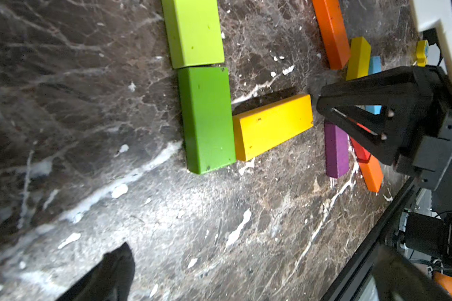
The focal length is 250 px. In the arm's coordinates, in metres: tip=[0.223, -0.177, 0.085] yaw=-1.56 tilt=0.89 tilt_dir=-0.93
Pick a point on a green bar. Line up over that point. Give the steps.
Green bar: pixel (204, 87)
Where the gripper would land: (162, 209)
Gap right in the image ~ 0.019 m
Gap up in the image ~ 0.069 m
Image right, in the arm's axes = (cos(yaw), sin(yaw)) = (cos(-1.56), sin(-1.56)) = (0.011, -1.000)
Image up, in the arm's axes = (-sin(yaw), cos(yaw)) = (1.000, 0.011)
Move = gap right * image right + gap up * image up = 0.019 * (0.011, -1.000) + 0.069 * (1.000, 0.011) = (0.069, -0.018) m
Goal = tip + move = (0.223, -0.177) + (0.069, -0.018) = (0.292, -0.195) m
Distance to move = sqrt(0.069**2 + (-0.018)**2) = 0.071 m
Lined up before the move (within 0.02 m)? 0.071 >= 0.02, so no
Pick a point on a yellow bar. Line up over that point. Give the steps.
Yellow bar: pixel (272, 123)
Where the gripper would land: (162, 209)
Gap right in the image ~ 0.082 m
Gap up in the image ~ 0.047 m
Image right, in the arm's axes = (cos(yaw), sin(yaw)) = (cos(-1.56), sin(-1.56)) = (0.011, -1.000)
Image up, in the arm's axes = (-sin(yaw), cos(yaw)) = (1.000, 0.011)
Move = gap right * image right + gap up * image up = 0.082 * (0.011, -1.000) + 0.047 * (1.000, 0.011) = (0.048, -0.081) m
Goal = tip + move = (0.223, -0.177) + (0.048, -0.081) = (0.271, -0.258) m
Distance to move = sqrt(0.048**2 + (-0.081)**2) = 0.094 m
Lined up before the move (within 0.02 m)? 0.094 >= 0.02, so no
